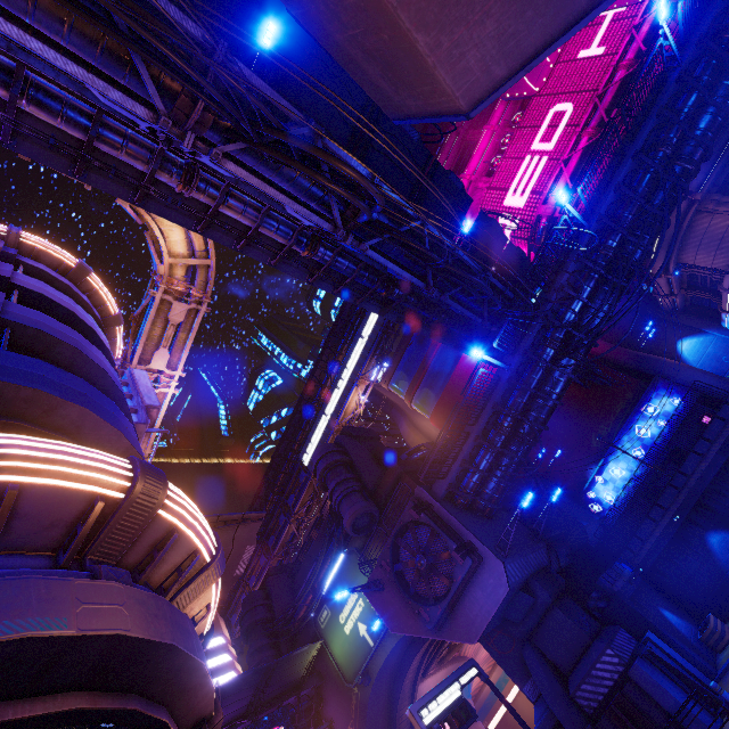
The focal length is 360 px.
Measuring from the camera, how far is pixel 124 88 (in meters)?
8.41

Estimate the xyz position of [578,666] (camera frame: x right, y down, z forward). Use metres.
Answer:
(9.42, 13.34, 16.08)

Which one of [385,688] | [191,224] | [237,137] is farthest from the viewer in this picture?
[385,688]

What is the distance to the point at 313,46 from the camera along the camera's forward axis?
43.3ft

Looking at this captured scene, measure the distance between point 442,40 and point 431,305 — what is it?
47.6 feet

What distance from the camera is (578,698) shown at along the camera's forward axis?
15719 mm

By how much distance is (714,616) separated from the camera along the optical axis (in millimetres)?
19297

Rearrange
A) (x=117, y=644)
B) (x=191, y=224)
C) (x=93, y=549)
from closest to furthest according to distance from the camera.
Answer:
(x=117, y=644)
(x=93, y=549)
(x=191, y=224)

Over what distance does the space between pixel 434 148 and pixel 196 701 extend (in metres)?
58.3

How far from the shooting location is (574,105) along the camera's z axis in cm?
3031

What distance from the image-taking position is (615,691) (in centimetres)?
1488

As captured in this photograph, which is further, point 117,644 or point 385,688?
point 385,688

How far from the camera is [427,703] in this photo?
1470 cm

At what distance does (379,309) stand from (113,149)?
42.1 feet

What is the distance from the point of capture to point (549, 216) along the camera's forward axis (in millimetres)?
28844

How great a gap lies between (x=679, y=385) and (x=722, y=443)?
8209 mm

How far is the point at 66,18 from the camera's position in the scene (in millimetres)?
6496

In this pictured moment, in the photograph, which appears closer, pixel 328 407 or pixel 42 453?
pixel 42 453

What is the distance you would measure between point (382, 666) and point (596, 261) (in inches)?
1126

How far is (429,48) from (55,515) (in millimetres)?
9837

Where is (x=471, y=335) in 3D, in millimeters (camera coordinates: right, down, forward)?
(7232, -1972, 24750)

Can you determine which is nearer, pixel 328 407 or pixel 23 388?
pixel 23 388

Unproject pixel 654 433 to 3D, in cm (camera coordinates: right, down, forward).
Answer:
(2323, 552, 2920)
